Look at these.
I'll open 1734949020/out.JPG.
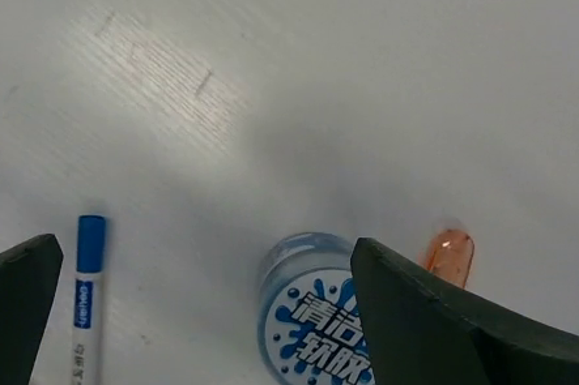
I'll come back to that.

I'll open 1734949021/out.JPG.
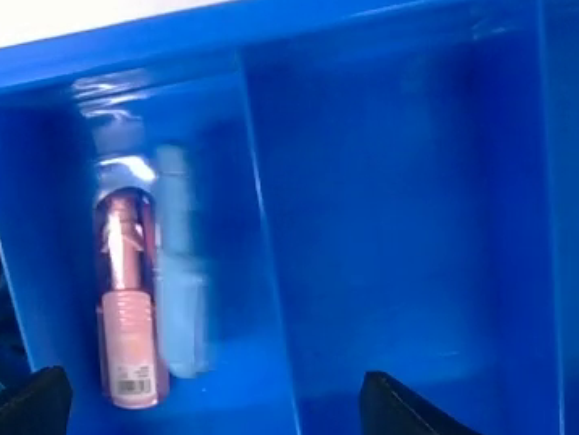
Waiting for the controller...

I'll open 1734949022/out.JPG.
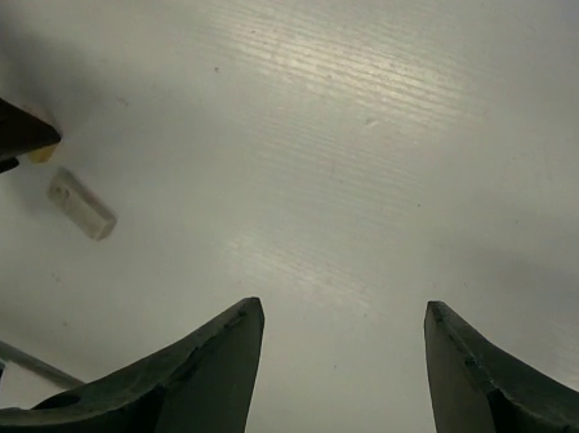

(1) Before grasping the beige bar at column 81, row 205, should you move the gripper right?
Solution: No.
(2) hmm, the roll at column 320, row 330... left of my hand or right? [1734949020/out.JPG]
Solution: From what I can see, right.
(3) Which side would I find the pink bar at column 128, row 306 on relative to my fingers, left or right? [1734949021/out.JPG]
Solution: Looks like left.
